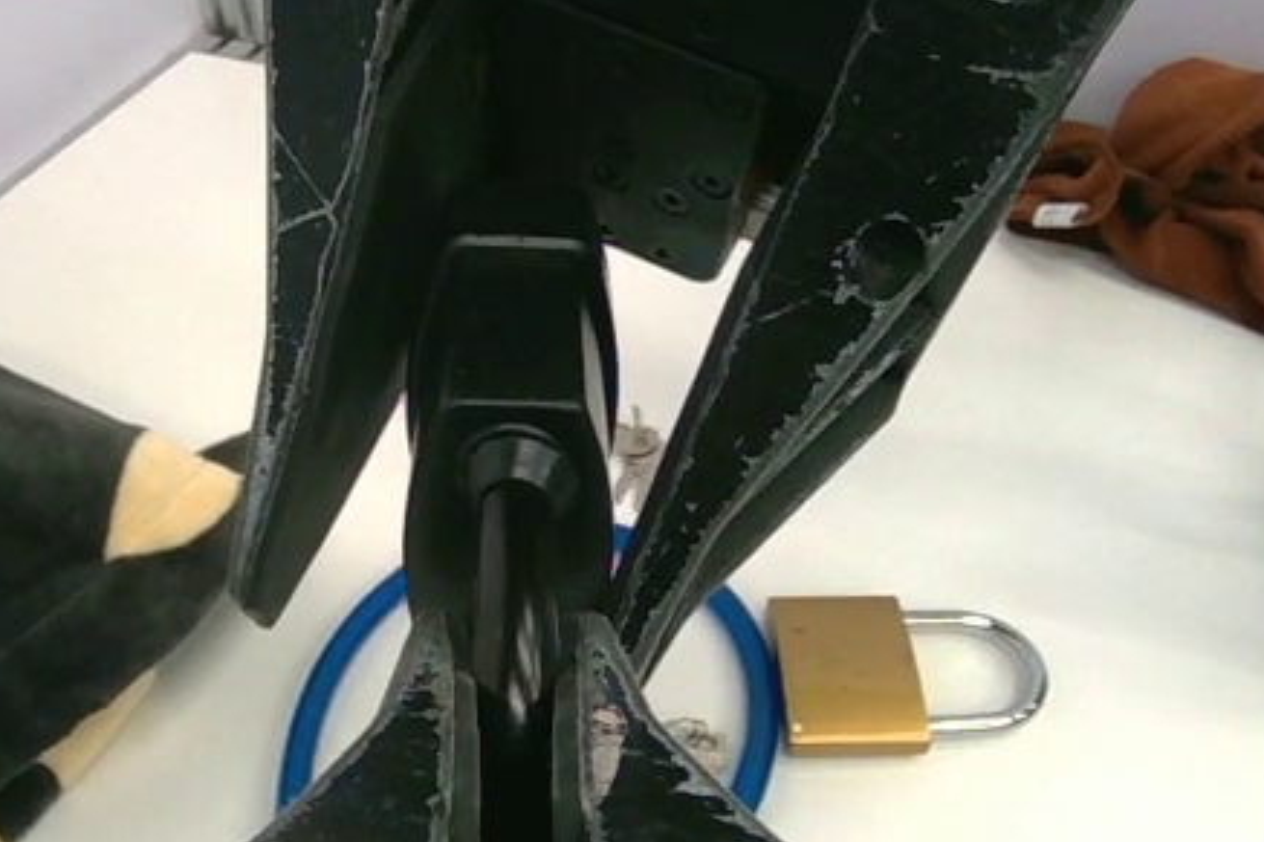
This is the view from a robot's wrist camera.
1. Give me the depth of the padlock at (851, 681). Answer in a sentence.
The distance from the camera to the padlock at (851, 681) is 18.0 in.
